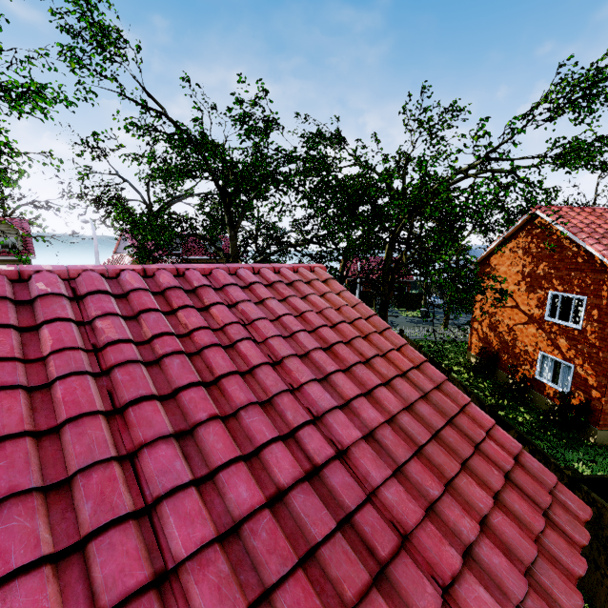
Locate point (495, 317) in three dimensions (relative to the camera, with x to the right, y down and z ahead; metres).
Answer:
(11.81, 0.88, 18.86)

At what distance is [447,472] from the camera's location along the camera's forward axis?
3.95 meters

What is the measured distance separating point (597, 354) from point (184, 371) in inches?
622

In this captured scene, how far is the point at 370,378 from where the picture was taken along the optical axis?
4792mm

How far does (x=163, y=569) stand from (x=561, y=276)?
17776 millimetres

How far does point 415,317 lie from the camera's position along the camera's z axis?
125 ft

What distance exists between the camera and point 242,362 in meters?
4.12

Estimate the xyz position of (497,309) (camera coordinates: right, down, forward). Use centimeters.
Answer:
(1182, 34, 1861)

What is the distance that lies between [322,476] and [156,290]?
3.51 metres

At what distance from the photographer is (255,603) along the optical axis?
2.29 m

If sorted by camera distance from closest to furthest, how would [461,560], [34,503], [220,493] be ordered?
[34,503]
[220,493]
[461,560]

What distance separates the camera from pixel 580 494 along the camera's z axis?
6877 mm

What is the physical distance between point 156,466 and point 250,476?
33.3 inches

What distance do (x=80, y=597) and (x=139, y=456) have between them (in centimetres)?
94

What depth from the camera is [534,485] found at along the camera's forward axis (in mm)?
4339

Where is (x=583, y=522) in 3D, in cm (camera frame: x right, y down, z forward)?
(391, 306, 426)

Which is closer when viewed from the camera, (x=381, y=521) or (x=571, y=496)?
(x=381, y=521)

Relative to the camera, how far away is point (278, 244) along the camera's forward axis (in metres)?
35.1

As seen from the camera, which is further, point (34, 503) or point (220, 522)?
point (220, 522)

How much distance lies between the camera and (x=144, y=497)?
2.51 meters

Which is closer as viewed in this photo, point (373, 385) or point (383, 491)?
point (383, 491)

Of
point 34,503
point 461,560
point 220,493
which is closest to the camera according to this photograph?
point 34,503

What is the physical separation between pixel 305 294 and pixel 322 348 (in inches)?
61.4
